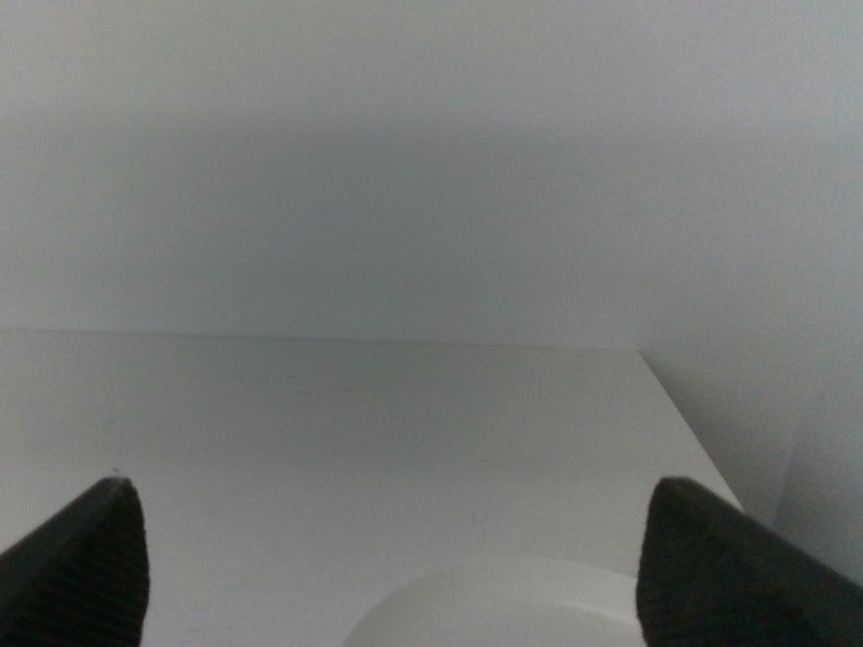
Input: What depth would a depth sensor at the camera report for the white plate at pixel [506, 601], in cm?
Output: 37.6 centimeters
